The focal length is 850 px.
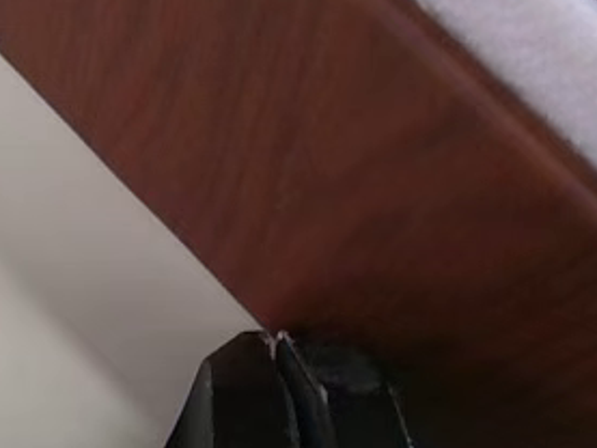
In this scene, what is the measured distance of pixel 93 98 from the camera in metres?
0.10

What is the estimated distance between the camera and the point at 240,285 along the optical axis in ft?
0.32

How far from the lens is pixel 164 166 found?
93 millimetres

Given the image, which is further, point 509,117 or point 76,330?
point 76,330

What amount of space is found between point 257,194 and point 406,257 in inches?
0.67

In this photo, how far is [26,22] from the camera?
9.7cm

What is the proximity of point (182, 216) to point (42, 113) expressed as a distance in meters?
0.03

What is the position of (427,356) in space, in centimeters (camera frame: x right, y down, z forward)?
(1.2, 1.3, 8.2)

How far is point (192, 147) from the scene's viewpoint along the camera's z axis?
8.7 centimetres

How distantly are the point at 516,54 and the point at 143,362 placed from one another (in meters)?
0.06

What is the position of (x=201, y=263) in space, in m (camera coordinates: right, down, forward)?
(-0.012, 0.005, 0.103)

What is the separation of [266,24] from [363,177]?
0.01 m

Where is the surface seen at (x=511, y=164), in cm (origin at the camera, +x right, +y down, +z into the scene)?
(1.6, -0.4, 6.6)

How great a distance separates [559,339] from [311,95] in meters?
0.03

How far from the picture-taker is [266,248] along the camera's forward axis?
88 mm

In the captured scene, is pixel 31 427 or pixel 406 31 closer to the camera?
pixel 406 31

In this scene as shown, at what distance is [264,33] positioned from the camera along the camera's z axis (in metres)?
0.07

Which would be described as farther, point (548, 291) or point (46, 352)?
point (46, 352)

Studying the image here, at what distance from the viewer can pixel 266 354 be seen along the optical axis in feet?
0.25

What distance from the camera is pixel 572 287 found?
6.8cm
